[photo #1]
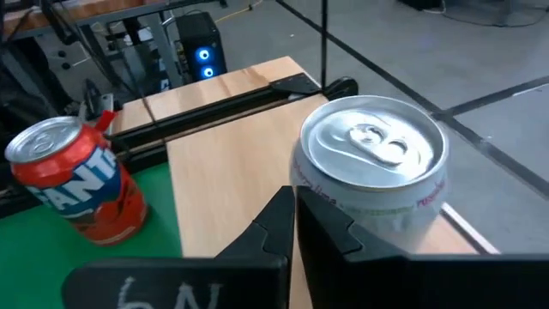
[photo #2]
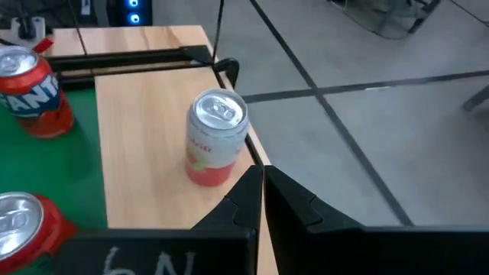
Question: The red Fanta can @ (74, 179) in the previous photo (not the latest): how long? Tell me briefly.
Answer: close to 125 millimetres

